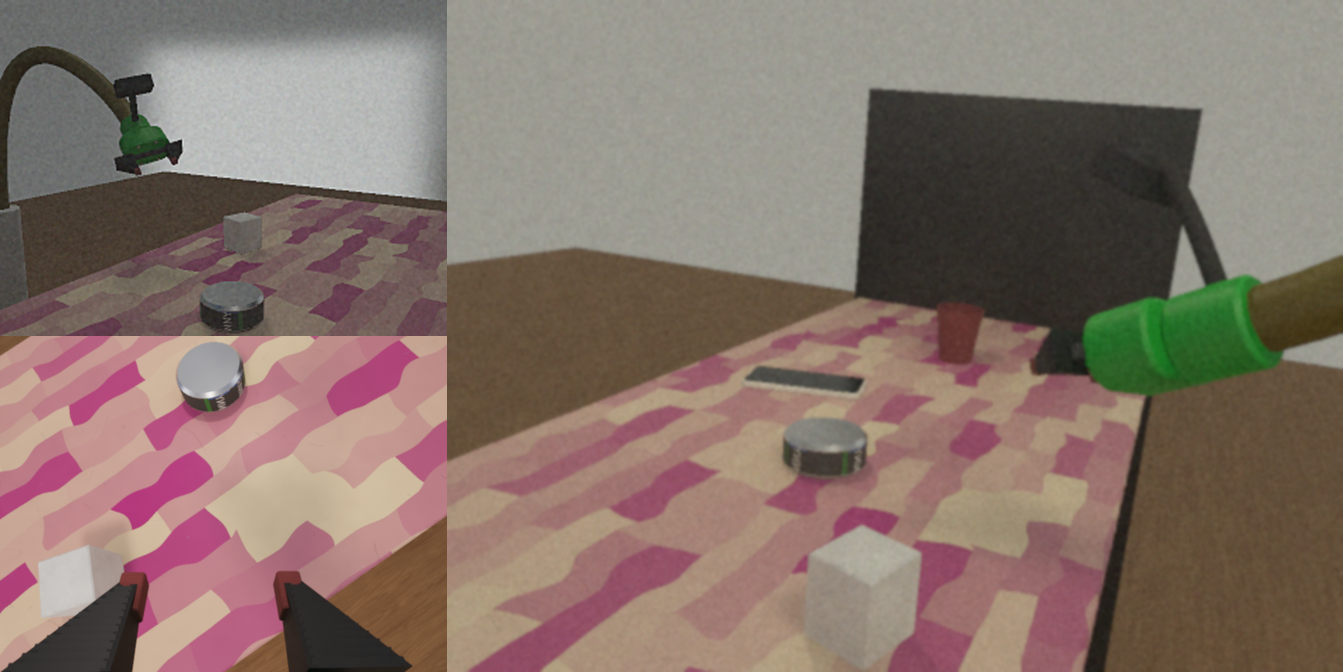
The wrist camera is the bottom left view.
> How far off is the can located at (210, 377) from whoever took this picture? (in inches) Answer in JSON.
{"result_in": 13.4}
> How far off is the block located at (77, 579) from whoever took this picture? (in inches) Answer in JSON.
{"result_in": 10.1}
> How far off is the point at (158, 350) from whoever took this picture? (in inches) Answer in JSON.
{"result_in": 16.5}
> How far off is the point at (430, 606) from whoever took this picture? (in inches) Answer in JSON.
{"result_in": 36.6}
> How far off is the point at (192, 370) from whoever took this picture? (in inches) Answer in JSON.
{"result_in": 13.7}
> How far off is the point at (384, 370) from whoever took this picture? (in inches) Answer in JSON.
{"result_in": 13.5}
